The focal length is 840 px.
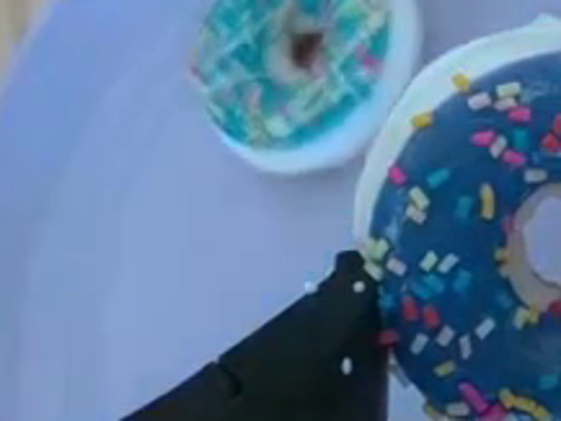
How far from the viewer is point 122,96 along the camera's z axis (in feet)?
0.628

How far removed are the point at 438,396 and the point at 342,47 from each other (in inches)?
3.22

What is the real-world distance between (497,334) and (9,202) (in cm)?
13.7

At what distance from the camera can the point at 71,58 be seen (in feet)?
0.638

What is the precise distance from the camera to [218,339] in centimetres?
17.9

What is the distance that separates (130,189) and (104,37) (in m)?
0.033

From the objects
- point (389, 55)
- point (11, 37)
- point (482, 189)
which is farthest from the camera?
point (11, 37)

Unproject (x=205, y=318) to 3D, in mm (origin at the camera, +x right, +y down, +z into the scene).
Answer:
(-14, 22, 181)

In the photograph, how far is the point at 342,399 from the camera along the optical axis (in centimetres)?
8.1

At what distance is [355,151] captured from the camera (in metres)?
0.158

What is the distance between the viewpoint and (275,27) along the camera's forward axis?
6.55 inches

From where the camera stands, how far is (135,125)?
19.0cm

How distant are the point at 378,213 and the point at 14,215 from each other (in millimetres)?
125

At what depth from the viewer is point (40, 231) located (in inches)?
7.77

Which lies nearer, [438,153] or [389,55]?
[438,153]

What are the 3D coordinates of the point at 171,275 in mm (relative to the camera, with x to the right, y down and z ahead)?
(-21, 13, 186)

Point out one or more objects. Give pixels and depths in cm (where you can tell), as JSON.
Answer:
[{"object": "blue-iced donut", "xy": [559, 259]}, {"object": "teal donut", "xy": [301, 47], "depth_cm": 16.2}]

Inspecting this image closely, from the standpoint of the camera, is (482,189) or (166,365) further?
(166,365)
